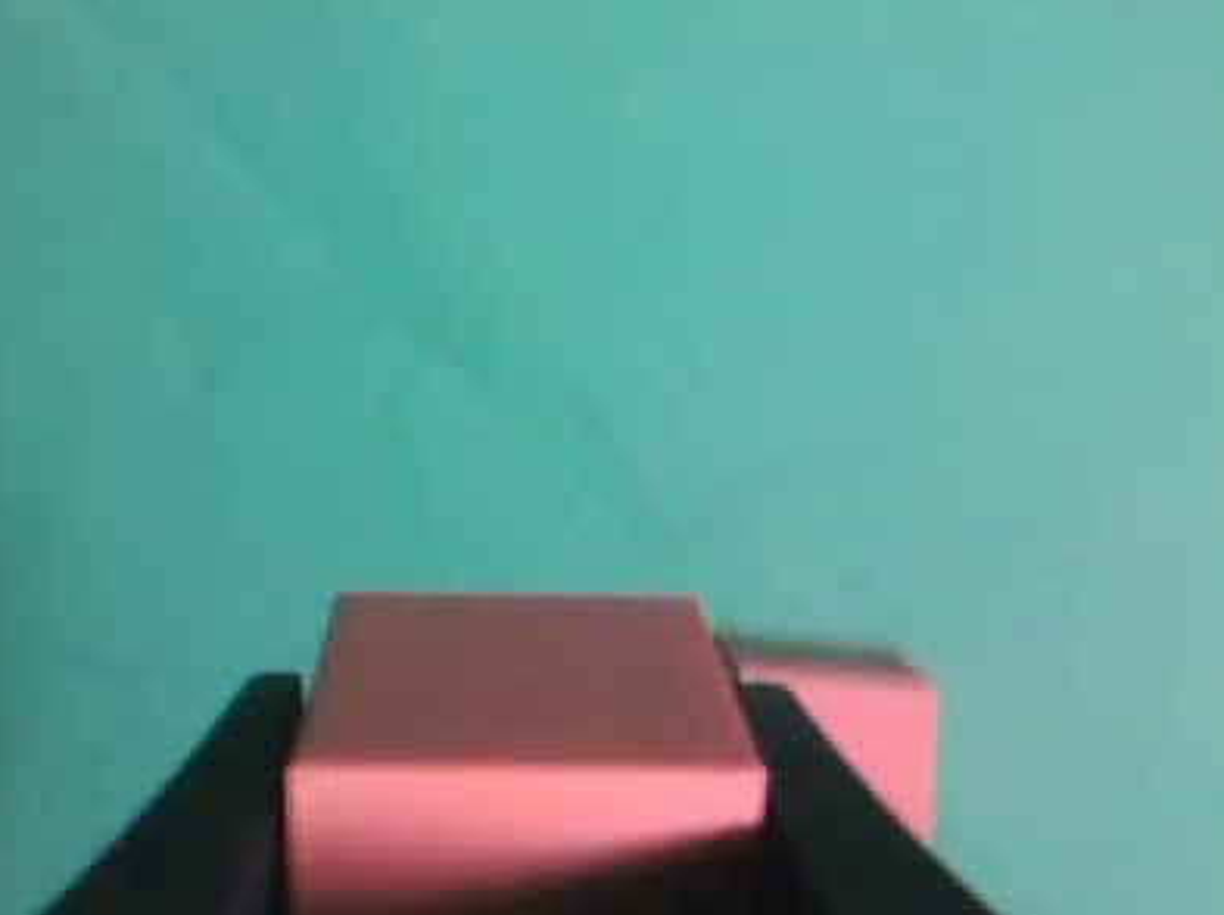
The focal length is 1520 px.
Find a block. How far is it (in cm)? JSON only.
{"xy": [524, 782], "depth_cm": 9.7}
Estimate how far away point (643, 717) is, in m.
0.105
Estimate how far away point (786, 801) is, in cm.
9.7
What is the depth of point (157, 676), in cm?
26.9
